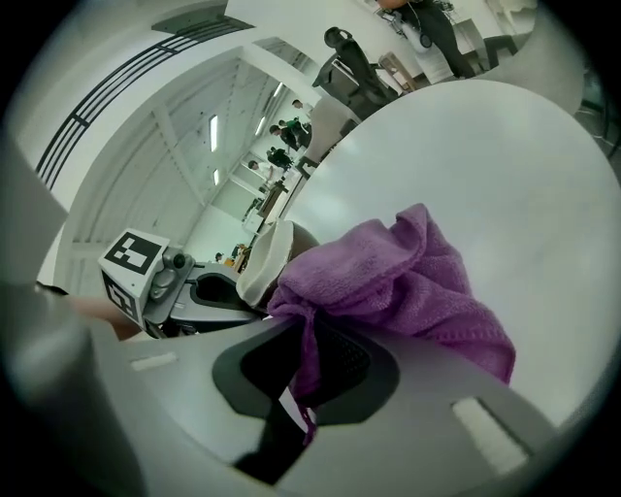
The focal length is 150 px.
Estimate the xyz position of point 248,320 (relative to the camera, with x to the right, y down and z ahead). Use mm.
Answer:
(-70, 90, 146)

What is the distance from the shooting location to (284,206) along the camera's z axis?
153.2 centimetres

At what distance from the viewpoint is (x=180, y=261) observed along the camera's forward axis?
0.492 feet

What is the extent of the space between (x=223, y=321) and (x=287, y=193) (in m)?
1.547

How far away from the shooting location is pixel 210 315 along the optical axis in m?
0.132

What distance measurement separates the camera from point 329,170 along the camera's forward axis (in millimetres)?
290

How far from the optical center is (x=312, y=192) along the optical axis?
316 mm

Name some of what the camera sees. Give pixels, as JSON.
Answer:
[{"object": "cloth", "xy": [388, 276]}]

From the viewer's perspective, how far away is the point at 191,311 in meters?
0.129

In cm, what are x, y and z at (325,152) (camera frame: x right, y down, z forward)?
(10.1, -61.9, 93.5)

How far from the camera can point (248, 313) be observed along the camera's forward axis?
0.497 feet

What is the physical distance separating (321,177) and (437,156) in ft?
0.752

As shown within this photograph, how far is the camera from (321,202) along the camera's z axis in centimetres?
27.1
